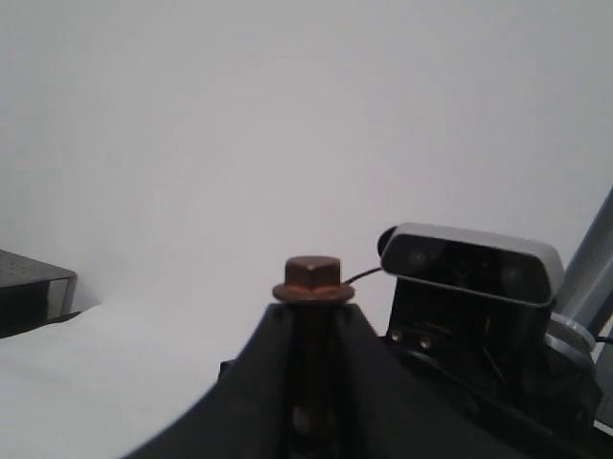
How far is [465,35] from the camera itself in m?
0.69

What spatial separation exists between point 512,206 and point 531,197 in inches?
1.05

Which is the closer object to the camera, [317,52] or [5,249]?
[317,52]

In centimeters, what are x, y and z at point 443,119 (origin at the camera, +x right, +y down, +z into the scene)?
(20.1, -13.2, 69.6)

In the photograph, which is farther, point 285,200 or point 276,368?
point 285,200

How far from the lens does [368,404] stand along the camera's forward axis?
74 mm

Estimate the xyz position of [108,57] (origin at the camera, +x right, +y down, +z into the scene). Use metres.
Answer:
(-0.328, -0.251, 0.790)

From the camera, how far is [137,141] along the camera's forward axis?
0.79m

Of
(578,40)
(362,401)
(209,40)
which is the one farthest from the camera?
(209,40)

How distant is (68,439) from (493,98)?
26.06 inches

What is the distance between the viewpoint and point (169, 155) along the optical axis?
77.5 cm

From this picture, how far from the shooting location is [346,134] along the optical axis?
723 mm

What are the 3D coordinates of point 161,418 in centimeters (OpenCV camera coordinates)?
(-15.8, 22.7, 51.6)

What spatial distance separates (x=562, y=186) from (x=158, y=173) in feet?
2.01

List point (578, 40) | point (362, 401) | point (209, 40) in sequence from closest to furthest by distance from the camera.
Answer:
point (362, 401)
point (578, 40)
point (209, 40)

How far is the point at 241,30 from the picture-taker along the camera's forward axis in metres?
0.75

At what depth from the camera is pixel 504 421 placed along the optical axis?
6.00 inches

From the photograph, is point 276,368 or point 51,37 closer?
point 276,368

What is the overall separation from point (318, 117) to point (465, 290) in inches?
22.44

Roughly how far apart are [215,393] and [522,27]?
0.73 metres

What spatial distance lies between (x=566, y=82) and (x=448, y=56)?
0.16 metres

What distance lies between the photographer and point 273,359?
0.09 m

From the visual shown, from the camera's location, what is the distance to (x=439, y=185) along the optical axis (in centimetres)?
69.7
